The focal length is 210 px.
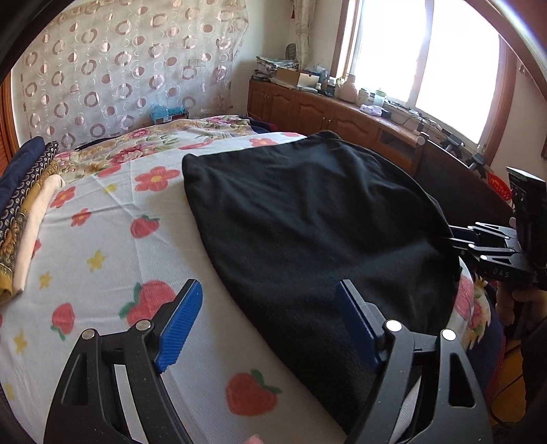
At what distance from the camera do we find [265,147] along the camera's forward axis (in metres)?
0.299

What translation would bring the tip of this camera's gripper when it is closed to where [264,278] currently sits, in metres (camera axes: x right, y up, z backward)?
(-0.003, -0.001, -0.025)

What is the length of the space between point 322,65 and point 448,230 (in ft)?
6.593

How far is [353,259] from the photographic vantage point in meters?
0.172

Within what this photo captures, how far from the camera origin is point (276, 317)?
0.430 feet

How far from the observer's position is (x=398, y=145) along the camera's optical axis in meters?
1.027

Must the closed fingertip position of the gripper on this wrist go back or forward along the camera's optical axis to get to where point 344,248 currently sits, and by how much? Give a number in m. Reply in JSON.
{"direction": "forward", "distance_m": 0.049}

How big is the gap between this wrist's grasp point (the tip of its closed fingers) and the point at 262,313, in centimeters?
2.2

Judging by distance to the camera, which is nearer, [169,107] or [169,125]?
[169,125]

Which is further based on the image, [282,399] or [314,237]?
[314,237]

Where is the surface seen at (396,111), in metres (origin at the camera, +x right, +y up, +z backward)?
(0.909, 0.850, -1.128)

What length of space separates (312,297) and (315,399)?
75 mm

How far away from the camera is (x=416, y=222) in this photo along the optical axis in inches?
7.54

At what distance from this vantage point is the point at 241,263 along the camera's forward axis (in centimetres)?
16.4

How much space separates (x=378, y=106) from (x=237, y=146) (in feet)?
4.520

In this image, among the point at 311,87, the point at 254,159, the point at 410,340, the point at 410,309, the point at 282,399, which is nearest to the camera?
the point at 410,340

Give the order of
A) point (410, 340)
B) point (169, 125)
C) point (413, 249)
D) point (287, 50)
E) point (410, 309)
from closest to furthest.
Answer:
1. point (410, 340)
2. point (410, 309)
3. point (413, 249)
4. point (169, 125)
5. point (287, 50)

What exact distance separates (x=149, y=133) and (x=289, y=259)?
123.0 cm

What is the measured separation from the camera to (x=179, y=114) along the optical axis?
4.960ft

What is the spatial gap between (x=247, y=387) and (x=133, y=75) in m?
2.042

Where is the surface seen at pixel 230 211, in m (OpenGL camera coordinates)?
(-0.036, 0.017, -0.198)

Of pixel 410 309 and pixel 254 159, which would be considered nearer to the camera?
pixel 410 309

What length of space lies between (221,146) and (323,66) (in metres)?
1.852

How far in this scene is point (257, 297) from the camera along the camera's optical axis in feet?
0.466

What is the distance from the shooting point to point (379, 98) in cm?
117.1

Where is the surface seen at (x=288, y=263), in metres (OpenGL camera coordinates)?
(0.016, -0.026, -0.167)

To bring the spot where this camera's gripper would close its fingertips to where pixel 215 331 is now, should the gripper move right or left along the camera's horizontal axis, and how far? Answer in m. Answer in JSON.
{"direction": "left", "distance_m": 0.037}
